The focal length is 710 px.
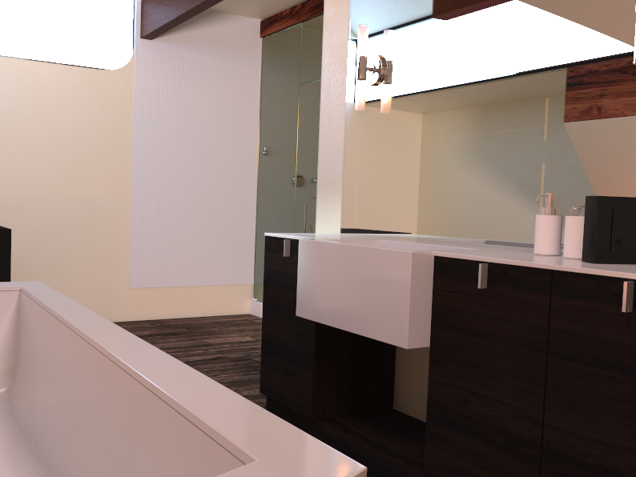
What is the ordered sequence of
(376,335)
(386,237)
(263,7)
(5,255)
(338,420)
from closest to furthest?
(376,335), (338,420), (386,237), (5,255), (263,7)

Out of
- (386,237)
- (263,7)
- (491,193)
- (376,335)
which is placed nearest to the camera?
(376,335)

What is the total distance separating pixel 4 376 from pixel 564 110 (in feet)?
6.45

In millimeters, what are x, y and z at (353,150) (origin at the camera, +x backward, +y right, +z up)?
(-2943, 148, 364)

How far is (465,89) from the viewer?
2.37 meters

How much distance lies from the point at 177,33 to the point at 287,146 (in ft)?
4.13

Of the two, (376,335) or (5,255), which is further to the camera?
(5,255)

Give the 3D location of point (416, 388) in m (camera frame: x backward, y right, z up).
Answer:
(-2.61, 0.36, -0.56)

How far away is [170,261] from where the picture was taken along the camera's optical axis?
5763 millimetres

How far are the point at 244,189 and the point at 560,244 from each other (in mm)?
4355

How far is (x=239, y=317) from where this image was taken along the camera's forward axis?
5975 mm

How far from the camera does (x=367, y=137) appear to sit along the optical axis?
2.86 m

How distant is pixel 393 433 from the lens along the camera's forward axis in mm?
2395

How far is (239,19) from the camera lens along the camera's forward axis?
598 centimetres

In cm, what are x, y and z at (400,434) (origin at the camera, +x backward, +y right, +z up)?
(-238, 28, -66)

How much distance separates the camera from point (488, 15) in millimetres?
2296

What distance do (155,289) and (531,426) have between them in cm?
445

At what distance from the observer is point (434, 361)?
1.94 meters

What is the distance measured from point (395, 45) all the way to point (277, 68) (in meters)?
3.24

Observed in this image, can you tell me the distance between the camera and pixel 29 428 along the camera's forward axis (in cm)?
205

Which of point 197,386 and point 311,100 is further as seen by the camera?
point 311,100

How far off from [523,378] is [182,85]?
15.2 ft

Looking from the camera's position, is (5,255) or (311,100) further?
(311,100)
